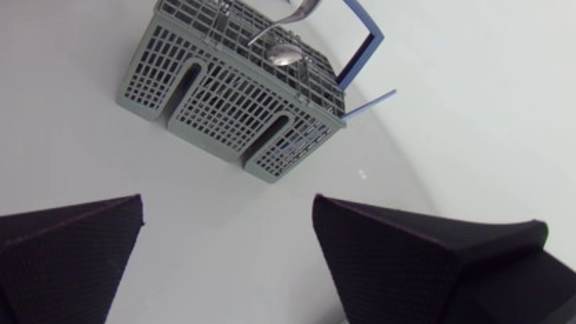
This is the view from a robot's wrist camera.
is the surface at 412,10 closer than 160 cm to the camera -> Yes
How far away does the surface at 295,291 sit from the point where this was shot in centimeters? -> 31.1
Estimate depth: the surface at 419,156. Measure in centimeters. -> 76.5
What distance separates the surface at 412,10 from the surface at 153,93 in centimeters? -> 74.9
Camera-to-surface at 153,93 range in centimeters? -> 28.1
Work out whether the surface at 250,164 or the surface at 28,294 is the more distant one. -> surface at 250,164
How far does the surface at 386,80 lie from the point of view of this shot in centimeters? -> 81.4
